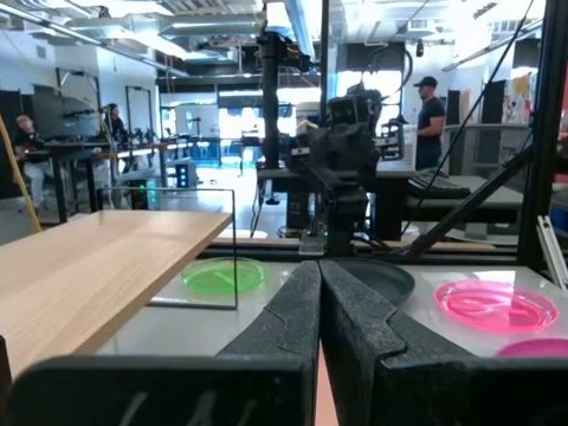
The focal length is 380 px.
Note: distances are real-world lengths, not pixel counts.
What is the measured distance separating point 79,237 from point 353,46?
192.88 inches

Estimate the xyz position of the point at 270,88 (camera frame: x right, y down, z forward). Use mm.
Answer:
(-40, -363, 1117)

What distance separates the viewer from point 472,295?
1.918 ft

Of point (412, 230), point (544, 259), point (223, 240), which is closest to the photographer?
point (544, 259)

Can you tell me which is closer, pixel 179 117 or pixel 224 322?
pixel 224 322

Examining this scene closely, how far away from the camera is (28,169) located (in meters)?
3.788

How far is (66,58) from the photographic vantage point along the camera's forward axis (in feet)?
15.739

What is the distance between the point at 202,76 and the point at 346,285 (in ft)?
16.460

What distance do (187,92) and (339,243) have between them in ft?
14.654

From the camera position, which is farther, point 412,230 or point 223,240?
point 412,230

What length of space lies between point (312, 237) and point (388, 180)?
0.330 meters

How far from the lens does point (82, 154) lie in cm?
371.5

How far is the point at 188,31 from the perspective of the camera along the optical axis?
4.586m

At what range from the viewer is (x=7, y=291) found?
0.270 meters

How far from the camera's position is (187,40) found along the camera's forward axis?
4709mm

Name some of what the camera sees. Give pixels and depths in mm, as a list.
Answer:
- table [290, 310]: 74 mm

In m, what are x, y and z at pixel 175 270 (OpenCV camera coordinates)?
(-0.097, 0.051, 0.341)

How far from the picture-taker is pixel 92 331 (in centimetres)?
21.8
